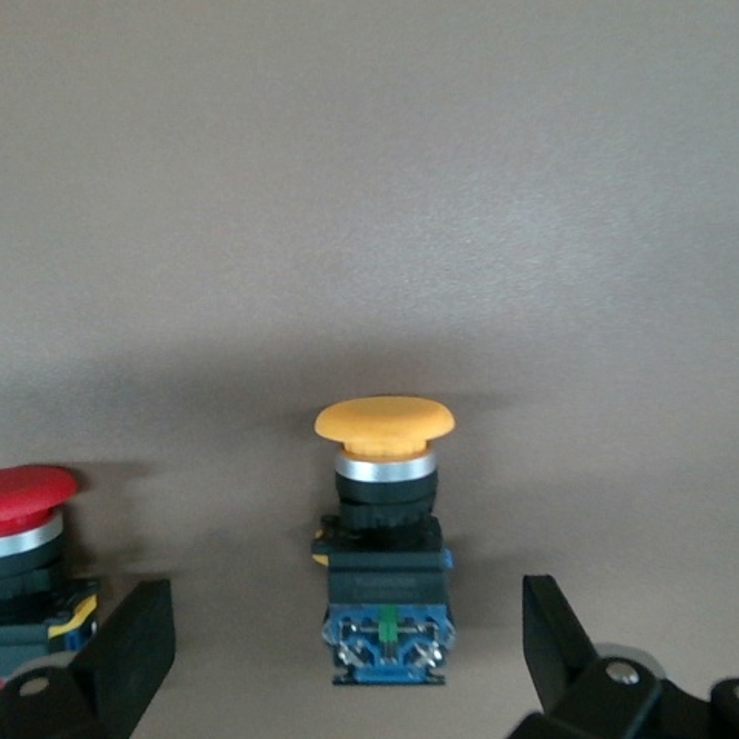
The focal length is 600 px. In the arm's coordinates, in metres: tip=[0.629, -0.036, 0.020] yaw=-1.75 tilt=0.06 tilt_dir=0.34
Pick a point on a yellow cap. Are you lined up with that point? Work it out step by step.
Yellow cap: at (381, 427)
Where the gripper would land: (348, 586)
Error right in the picture ~ 0.009 m
Error up in the picture ~ 0.044 m
Picture right, in the arm's axes = (cos(yaw), sin(yaw)) = (cos(-1.75), sin(-1.75)) = (-0.178, -0.984)
Picture up, in the arm's axes = (-sin(yaw), cos(yaw)) = (0.984, -0.178)
Move = error right * picture right + error up * picture up = 0.009 * (-0.178, -0.984) + 0.044 * (0.984, -0.178) = (0.042, -0.017) m
Target = tip + move = (0.629, -0.036) + (0.042, -0.017) = (0.671, -0.053) m
Distance to move = sqrt(0.042**2 + (-0.017)**2) = 0.045 m
Lined up (within 0.02 m)? 0.045 >= 0.02, so no
